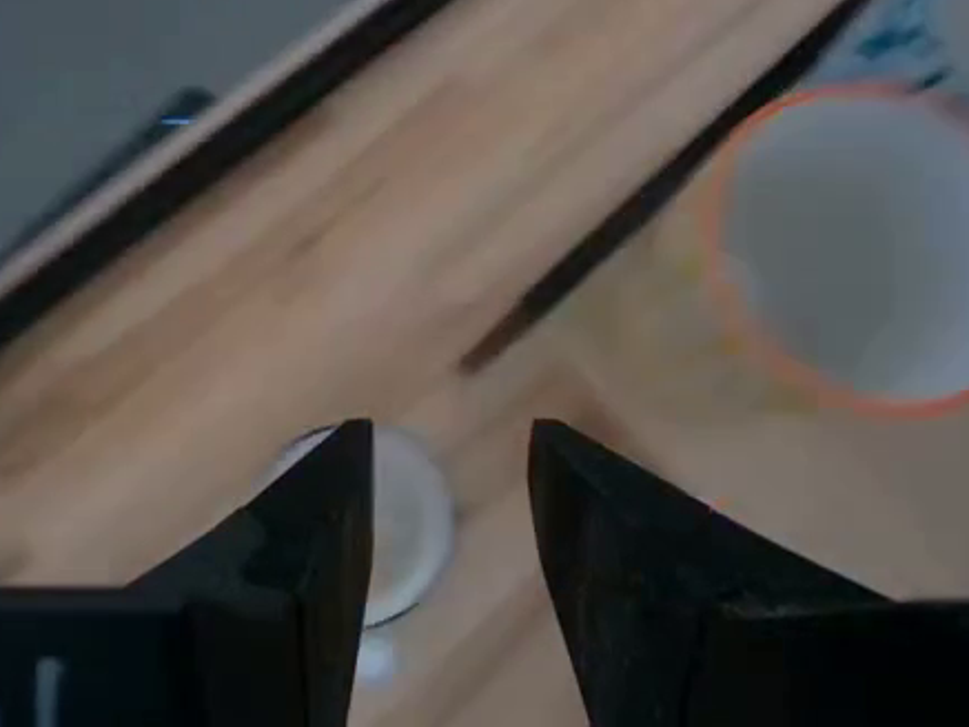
- the orange-rimmed mug at (883, 240) sideways correction: right 11 centimetres
- the orange-rimmed mug at (883, 240) along-axis distance ahead of gripper: 8 centimetres
- TCP vertical move in camera frame for the orange-rimmed mug at (883, 240): up
